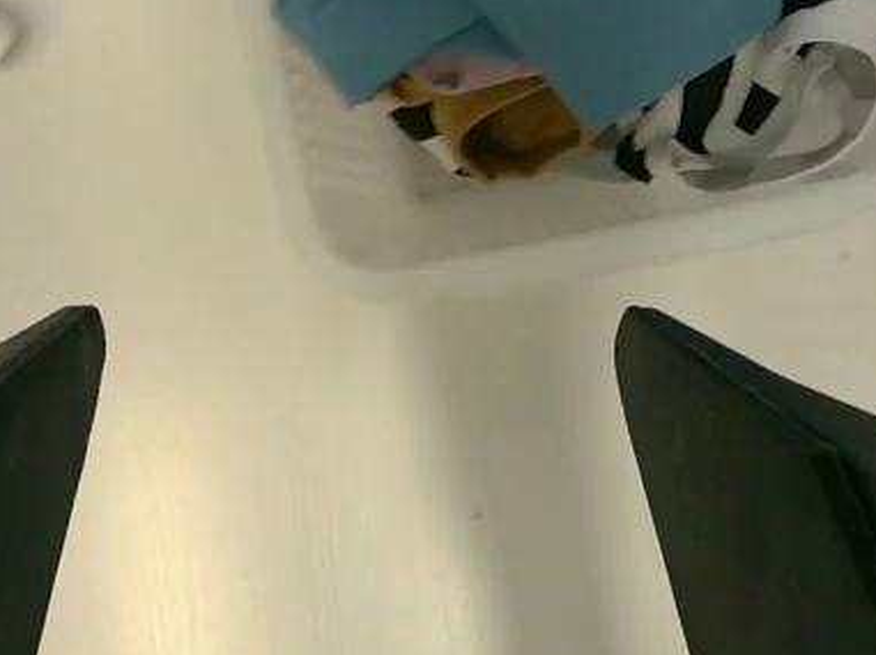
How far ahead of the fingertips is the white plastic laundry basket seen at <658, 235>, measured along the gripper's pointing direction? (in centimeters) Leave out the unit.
12.7

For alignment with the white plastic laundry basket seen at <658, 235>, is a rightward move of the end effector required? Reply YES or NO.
YES.

